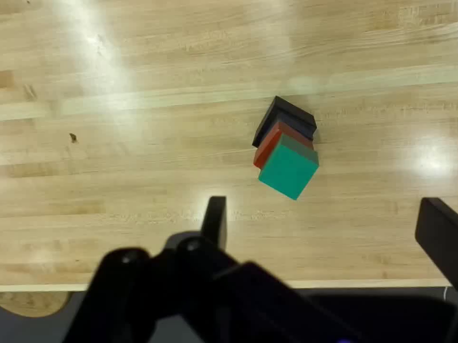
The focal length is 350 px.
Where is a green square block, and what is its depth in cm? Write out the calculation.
Location: (291, 166)
Opposite edges: (277, 190), (303, 145)
Size in pixels = sqrt((303 - 277)^2 + (190 - 145)^2) = 52 px
Actual size: about 5.8 cm
Distance = focal length * actual size / size in pixels = 350 * 5.8 / 52 = 39.0 cm
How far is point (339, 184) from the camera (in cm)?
56.8
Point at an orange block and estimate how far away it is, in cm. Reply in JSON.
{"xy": [280, 129], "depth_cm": 39.8}
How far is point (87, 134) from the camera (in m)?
0.585
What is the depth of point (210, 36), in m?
0.509
